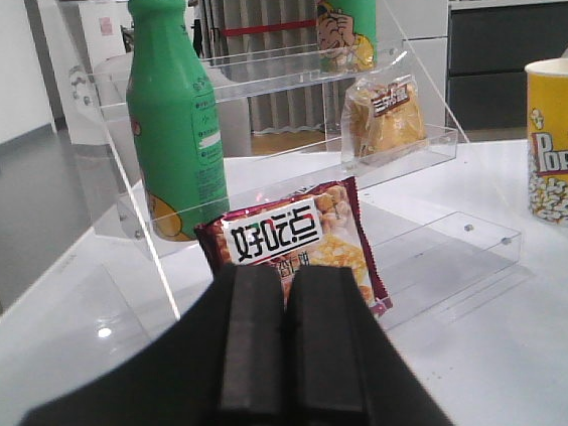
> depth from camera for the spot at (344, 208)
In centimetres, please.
40.8 cm
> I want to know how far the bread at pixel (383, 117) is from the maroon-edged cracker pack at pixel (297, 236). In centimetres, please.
16.9 cm
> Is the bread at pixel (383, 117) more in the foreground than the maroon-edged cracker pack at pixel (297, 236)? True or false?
False
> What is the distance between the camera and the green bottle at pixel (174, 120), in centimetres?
35.5 cm
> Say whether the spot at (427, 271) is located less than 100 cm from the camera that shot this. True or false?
True
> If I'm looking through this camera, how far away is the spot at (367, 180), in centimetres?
47.1 cm
